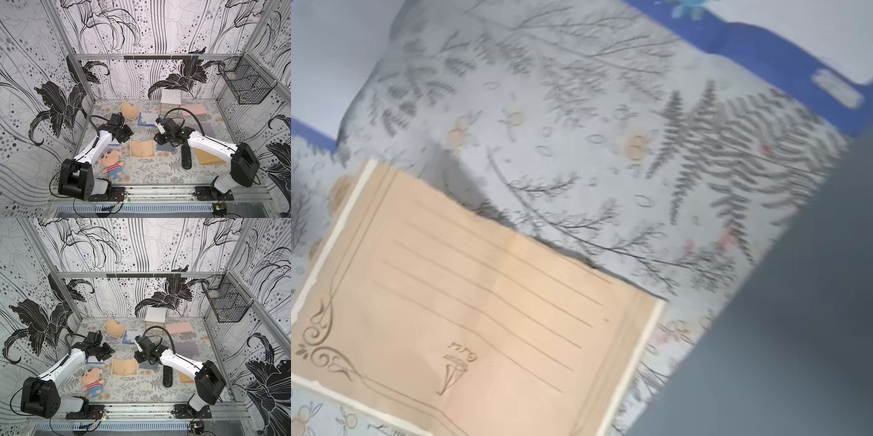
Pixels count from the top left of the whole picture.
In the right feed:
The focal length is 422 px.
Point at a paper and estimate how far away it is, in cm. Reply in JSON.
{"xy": [473, 333], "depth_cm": 25.1}
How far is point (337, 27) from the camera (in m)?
0.31
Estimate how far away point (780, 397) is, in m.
0.20
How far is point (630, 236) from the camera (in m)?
0.23
